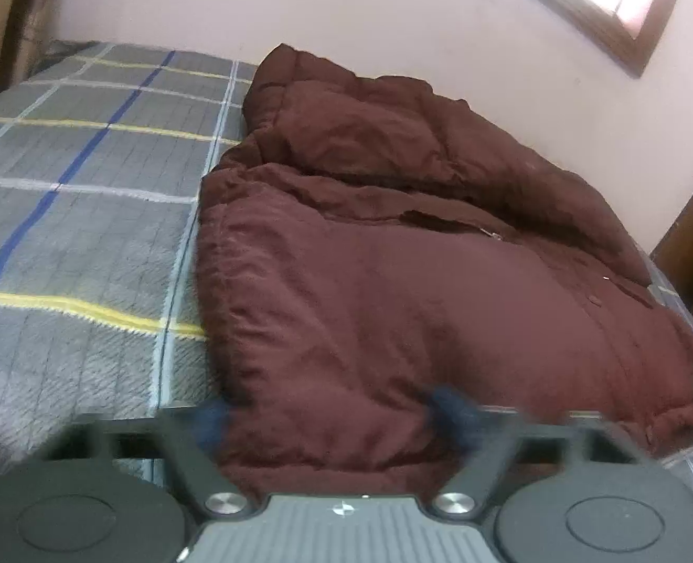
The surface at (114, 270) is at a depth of 0.165 m.
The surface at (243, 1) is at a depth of 0.487 m.
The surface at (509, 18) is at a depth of 0.549 m.
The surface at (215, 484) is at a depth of 0.064 m.
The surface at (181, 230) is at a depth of 0.203 m.
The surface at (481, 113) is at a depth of 0.677 m.
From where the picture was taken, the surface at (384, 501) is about 0.060 m away.
